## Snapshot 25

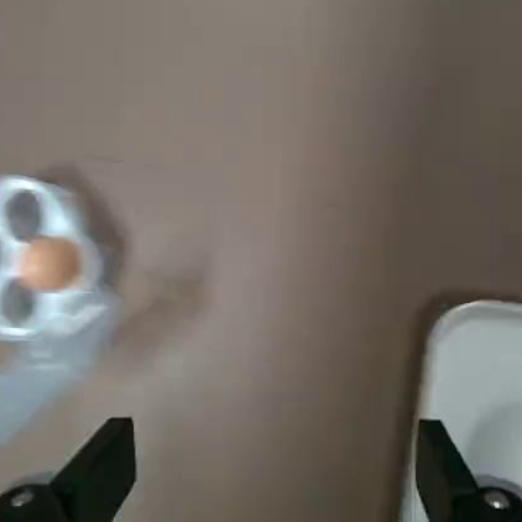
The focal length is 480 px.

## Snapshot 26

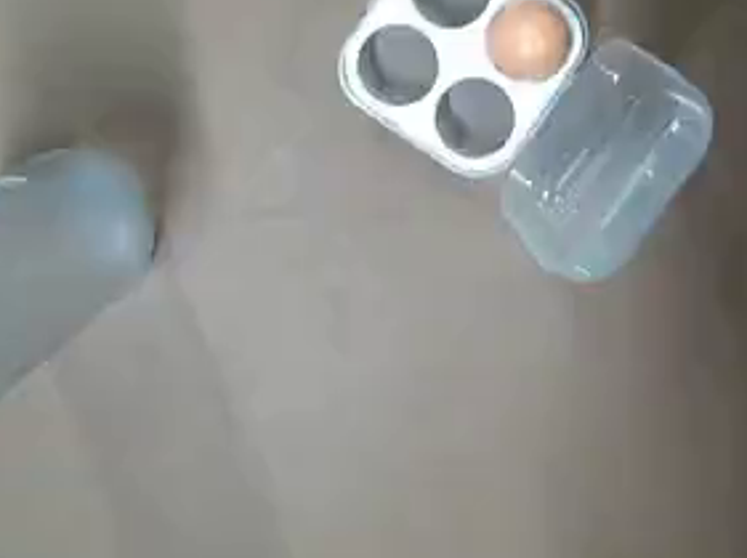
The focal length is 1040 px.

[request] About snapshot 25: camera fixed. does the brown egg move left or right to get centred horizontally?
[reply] Right
